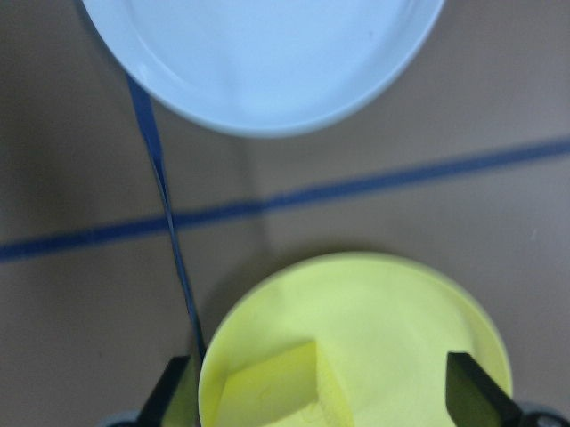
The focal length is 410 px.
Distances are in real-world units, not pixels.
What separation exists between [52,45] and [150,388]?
221 mm

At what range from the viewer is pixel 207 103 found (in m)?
0.229

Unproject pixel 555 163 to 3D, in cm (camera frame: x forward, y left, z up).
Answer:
(24.1, -15.7, 2.9)

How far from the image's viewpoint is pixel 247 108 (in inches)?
9.18

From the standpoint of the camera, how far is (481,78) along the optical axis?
231 mm

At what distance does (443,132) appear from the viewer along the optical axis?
23.7cm

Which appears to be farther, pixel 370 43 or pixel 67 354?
pixel 67 354

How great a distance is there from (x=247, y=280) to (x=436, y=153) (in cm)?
13.8

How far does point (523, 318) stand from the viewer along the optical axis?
0.857 ft

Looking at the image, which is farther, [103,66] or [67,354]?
[67,354]

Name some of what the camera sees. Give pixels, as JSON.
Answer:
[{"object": "yellow block", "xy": [277, 386]}]

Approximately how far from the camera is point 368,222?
0.250m

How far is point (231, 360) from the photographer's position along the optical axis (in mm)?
262

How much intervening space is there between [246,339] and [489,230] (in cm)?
16.4

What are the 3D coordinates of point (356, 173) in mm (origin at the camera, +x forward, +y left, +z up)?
(243, -40, 24)

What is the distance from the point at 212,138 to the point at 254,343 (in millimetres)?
132

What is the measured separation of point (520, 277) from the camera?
25.6cm
